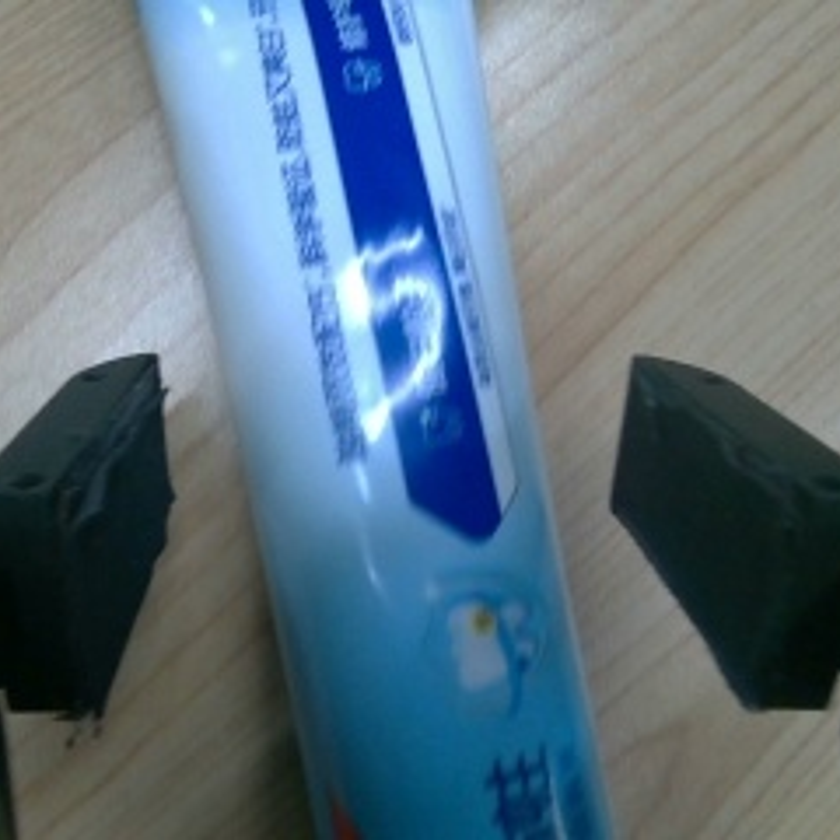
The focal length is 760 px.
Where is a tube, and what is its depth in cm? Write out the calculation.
Location: (323, 96)
Opposite edges: (244, 440), (530, 391)
Size in pixels = √((530 - 244)² + (440 - 391)²) = 290 px
Real size ≈ 3.7 cm
Distance from the camera = focal length × real size / size in pixels = 760 × 3.7 / 290 = 9.7 cm
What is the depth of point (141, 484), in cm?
8.7
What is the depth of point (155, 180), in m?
0.120
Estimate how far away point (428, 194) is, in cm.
9.6
